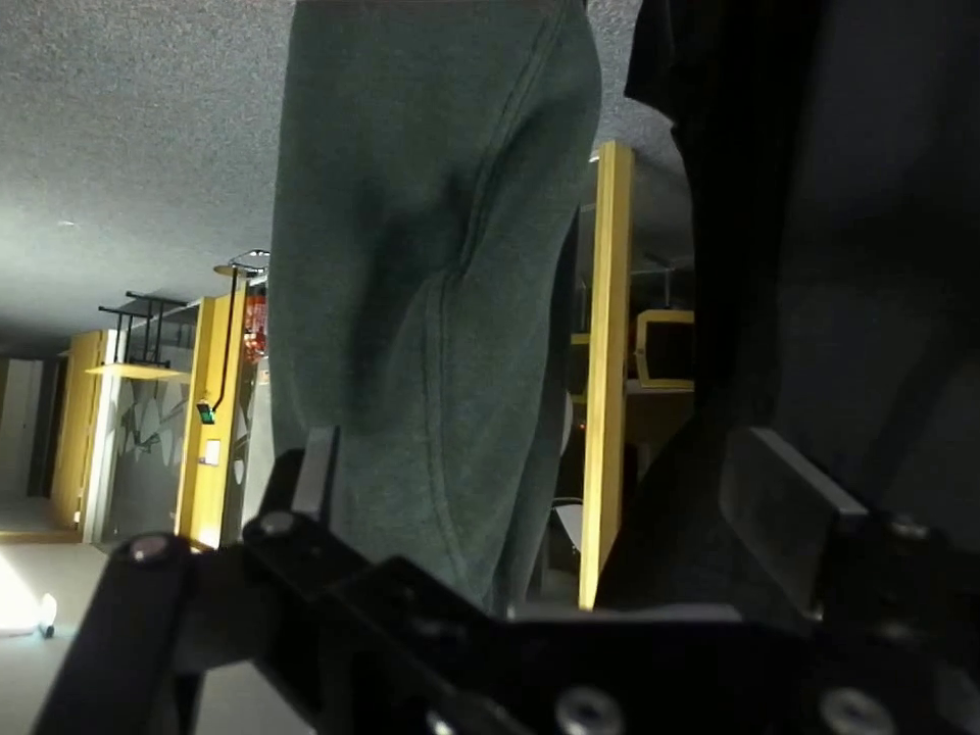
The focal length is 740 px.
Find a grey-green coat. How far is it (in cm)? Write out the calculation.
Position in the image: (428, 256)
Edges: (269, 279), (551, 308)
Size in the image = √((551 − 269)² + (308 − 279)²) = 283 px
Physical size ≈ 8.4 cm
Distance = focal length × physical size / size in the image = 740 × 8.4 / 283 = 22.0 cm
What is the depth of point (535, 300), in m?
0.22
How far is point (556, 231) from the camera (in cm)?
21.9
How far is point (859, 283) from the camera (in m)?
0.27
